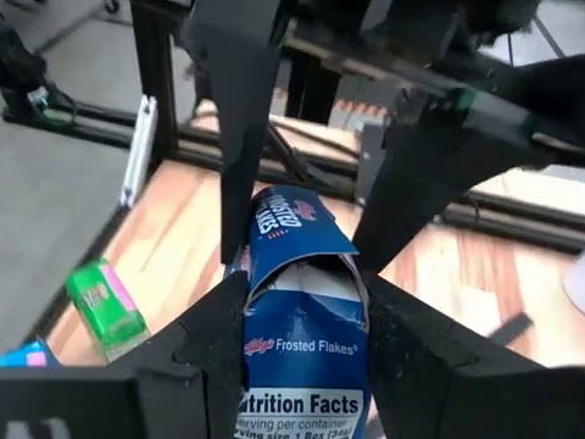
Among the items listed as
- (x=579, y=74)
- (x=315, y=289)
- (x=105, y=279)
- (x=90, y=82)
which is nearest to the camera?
(x=315, y=289)

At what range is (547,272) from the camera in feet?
1.859

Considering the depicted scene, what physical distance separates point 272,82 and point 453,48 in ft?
0.211

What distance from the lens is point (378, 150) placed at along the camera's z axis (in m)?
0.655

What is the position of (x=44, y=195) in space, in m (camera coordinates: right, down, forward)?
(-1.039, -0.099, 1.559)

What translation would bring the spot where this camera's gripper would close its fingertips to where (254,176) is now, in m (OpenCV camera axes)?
(-0.013, -0.032, 0.007)

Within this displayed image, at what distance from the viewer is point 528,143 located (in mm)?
124

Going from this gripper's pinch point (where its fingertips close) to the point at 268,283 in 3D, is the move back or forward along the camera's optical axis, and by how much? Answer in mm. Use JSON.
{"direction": "back", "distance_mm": 24}

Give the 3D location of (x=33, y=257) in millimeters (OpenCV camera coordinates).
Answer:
(-944, 140, 1351)

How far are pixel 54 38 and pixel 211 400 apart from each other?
10.362 ft

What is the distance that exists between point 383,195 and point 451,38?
2.08 inches

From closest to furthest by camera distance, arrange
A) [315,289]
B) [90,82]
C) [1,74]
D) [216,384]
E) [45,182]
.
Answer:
[216,384]
[315,289]
[1,74]
[45,182]
[90,82]

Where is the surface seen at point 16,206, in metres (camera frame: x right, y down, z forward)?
(-1.119, -0.052, 1.497)

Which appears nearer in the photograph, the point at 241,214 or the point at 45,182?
the point at 241,214

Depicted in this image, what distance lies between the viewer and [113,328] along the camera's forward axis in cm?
29.3

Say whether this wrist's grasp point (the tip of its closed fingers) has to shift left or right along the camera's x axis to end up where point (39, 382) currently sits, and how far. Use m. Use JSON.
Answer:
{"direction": "left", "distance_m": 0.023}

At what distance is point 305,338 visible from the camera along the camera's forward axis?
3.31 inches

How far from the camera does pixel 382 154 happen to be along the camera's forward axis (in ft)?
2.133

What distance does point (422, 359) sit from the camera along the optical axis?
0.069 m

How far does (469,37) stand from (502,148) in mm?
35

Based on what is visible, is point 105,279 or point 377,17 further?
point 105,279

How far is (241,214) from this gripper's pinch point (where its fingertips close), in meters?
0.029

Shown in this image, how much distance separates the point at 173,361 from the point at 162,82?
53.0 centimetres

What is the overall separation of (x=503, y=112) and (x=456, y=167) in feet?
0.065

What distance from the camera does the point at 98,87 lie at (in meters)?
2.181

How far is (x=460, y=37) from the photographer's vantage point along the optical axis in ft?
0.410
